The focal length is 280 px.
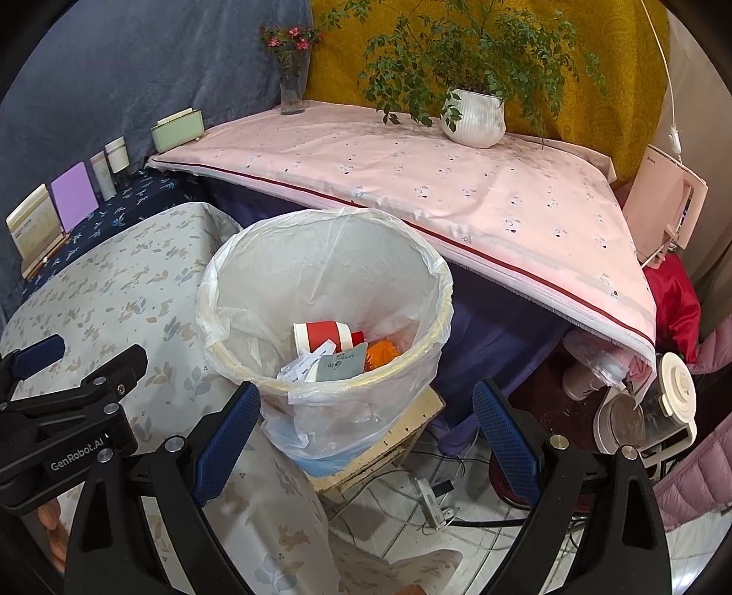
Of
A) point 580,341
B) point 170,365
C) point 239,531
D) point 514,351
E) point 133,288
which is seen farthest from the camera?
point 514,351

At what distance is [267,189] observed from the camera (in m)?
0.40

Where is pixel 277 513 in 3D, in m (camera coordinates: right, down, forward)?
(-0.059, 0.134, 0.143)

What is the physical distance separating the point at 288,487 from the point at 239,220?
2.665 ft

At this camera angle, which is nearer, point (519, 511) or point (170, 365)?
point (170, 365)

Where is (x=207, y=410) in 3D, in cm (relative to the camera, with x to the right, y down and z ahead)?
(-12.0, 7.7, 17.8)

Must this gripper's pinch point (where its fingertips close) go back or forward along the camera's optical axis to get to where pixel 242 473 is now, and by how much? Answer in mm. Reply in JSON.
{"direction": "forward", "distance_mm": 23}

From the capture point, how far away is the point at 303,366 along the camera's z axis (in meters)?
0.38

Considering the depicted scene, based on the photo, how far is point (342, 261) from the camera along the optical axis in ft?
1.27

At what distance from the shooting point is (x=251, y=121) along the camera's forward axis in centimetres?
82.3

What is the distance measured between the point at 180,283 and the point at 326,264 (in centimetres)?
19.8

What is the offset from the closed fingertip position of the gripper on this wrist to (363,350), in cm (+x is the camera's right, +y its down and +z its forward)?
(-0.7, 1.3, 20.2)

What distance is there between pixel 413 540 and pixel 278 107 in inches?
68.08

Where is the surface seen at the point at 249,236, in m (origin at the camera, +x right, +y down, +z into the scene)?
(-0.138, -0.083, 0.305)

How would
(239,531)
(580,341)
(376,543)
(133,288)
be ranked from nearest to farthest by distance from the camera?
(239,531)
(133,288)
(580,341)
(376,543)

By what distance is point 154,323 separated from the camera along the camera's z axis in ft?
0.76

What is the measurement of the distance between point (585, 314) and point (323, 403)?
256 millimetres

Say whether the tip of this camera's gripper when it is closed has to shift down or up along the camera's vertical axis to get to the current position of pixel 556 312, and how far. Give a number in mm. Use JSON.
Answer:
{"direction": "up", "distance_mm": 32}

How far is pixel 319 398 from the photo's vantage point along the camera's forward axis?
7.08 inches

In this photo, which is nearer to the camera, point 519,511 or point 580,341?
point 580,341

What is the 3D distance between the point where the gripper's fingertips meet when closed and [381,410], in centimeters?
11.3

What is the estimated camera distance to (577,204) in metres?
0.38

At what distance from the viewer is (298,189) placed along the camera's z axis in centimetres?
37.7

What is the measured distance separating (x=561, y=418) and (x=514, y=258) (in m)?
0.39

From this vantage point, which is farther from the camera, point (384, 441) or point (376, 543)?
point (376, 543)

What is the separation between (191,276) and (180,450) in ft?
0.91

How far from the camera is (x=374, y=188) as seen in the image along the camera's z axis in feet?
1.10
